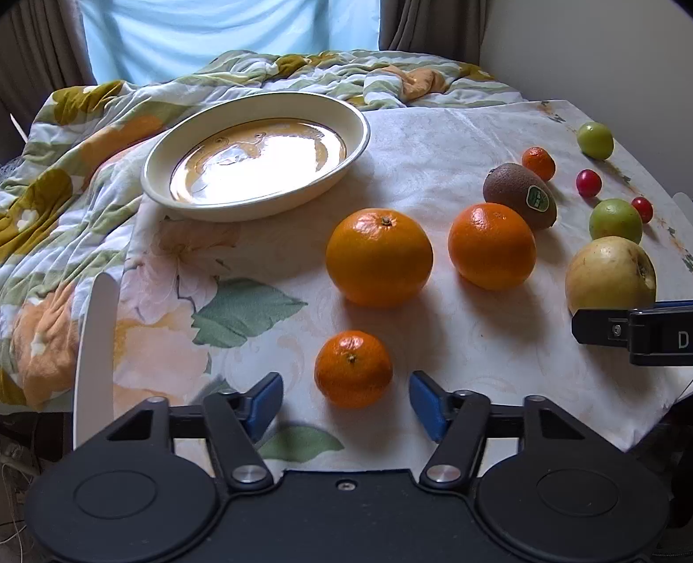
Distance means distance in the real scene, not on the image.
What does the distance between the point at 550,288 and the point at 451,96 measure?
851 mm

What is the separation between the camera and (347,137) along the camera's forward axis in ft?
0.900

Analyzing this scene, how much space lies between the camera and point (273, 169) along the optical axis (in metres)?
0.262

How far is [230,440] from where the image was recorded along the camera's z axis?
0.229ft

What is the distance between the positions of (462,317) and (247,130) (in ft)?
0.907

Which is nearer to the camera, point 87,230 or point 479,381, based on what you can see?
point 479,381

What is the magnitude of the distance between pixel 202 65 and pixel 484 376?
61.63 inches

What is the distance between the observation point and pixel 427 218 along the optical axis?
0.773ft

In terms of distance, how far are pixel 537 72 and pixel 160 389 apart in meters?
1.383

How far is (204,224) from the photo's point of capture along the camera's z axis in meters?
0.230

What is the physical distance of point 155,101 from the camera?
63.4 cm

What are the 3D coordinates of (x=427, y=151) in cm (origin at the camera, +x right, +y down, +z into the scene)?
(7.7, -12.6, 29.4)

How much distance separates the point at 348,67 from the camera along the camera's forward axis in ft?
2.917

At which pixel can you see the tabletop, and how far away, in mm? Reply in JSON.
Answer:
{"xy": [434, 128], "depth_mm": 322}

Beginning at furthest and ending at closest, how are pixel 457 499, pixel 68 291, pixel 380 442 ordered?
pixel 68 291, pixel 380 442, pixel 457 499

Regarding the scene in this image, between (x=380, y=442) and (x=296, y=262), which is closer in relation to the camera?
(x=380, y=442)

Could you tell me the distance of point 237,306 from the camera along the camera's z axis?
190 millimetres

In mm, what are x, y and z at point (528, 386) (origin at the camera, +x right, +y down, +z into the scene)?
(104, 58, 159)
